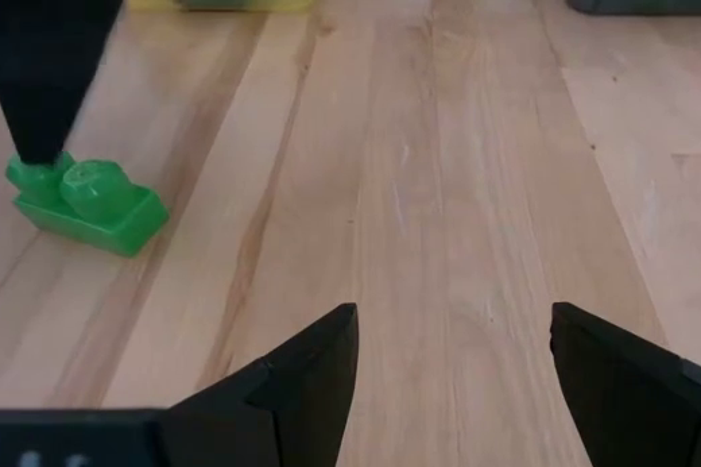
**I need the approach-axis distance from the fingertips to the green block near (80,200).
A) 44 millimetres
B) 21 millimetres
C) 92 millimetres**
C)

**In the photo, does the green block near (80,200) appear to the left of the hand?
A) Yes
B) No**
A)

